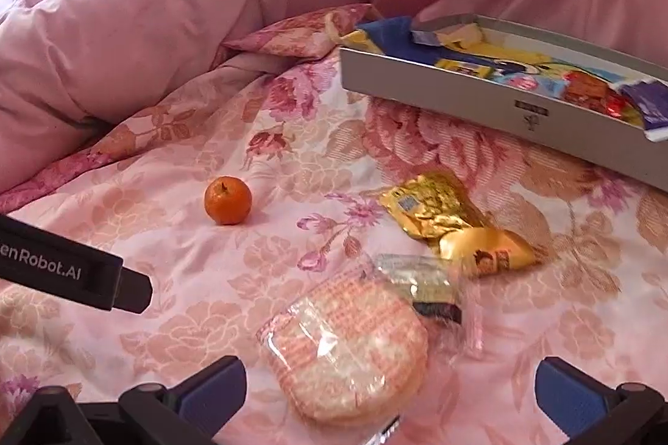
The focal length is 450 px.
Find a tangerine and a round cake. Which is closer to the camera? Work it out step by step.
Tangerine: pixel (226, 195), depth ~ 30.2 cm
Round cake: pixel (348, 349), depth ~ 19.9 cm
Depths: 19.9 < 30.2
Closer: round cake
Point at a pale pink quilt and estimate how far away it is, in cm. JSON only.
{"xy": [649, 289], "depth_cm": 26.4}
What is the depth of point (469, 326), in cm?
24.1
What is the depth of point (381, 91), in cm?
33.8
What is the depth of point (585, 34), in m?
0.445
